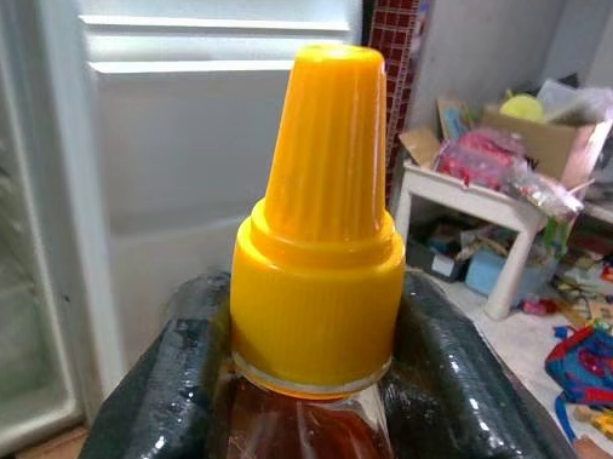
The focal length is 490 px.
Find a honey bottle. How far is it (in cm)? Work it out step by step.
Pixel: (315, 345)
Endpoints: (230, 301), (397, 309)
Span in the image = sqrt((397 - 230)^2 + (309 - 301)^2) = 167 px
Actual span: about 2.7 cm
Distance from the camera = focal length * actual span / span in the image = 490 * 2.7 / 167 = 7.9 cm
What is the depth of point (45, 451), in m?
0.785
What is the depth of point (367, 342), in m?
0.075
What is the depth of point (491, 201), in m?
1.430
